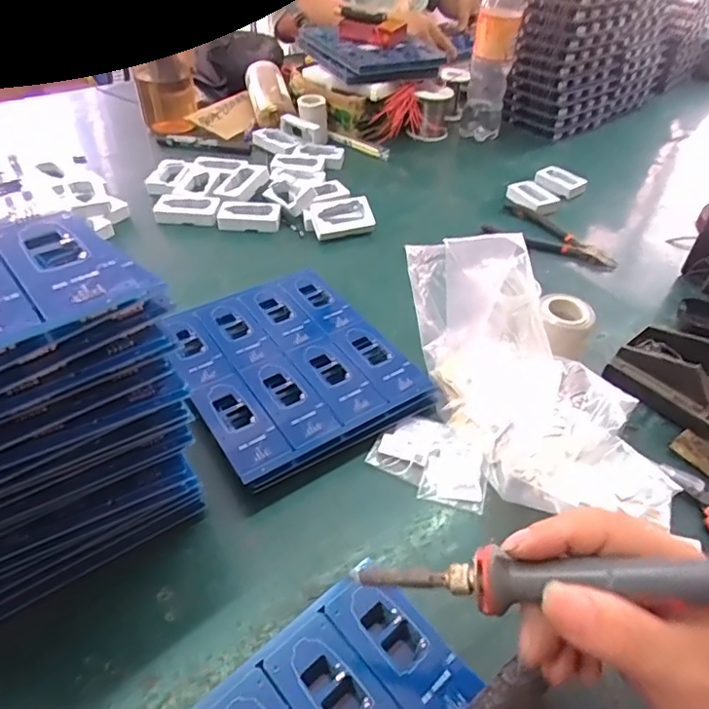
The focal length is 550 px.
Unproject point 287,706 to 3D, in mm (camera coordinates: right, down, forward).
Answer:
(-33, 176, 278)

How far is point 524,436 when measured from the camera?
375mm

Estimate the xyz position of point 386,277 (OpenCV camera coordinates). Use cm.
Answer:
(3.5, -8.4, 58.9)

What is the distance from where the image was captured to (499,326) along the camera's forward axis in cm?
42.5

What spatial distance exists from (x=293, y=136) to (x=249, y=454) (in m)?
0.58

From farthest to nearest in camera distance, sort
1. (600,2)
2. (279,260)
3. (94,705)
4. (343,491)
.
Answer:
(600,2)
(279,260)
(343,491)
(94,705)

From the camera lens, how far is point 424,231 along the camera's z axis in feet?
2.13

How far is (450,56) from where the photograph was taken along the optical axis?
1.13m

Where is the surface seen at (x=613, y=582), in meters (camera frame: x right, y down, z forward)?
(0.102, 0.090, 0.212)

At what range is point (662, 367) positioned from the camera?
44.6cm

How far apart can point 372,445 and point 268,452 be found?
80 millimetres

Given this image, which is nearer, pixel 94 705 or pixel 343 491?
pixel 94 705

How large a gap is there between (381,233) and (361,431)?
307 mm

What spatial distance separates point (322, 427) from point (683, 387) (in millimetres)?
294

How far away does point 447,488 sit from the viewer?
391 mm

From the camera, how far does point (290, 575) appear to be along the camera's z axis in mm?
344

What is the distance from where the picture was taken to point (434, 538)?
0.36 metres

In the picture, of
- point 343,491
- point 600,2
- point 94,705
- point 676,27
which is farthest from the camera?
point 676,27

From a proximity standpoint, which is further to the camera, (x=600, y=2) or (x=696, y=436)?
(x=600, y=2)

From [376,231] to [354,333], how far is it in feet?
0.72

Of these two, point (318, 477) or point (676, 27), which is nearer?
point (318, 477)

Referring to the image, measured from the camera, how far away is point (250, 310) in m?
0.49

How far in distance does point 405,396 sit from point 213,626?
19.8 centimetres
